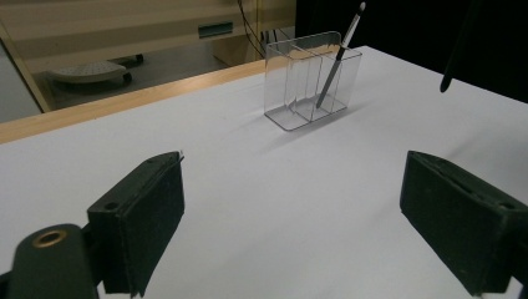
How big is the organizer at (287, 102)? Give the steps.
Physical span ≈ 12.2 cm
Edge pixels: (312, 35), (312, 121)
Span in the image = 121 - 35 = 86 px
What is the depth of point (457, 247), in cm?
7.2
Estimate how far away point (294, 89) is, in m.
0.327
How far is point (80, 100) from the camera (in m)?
1.595
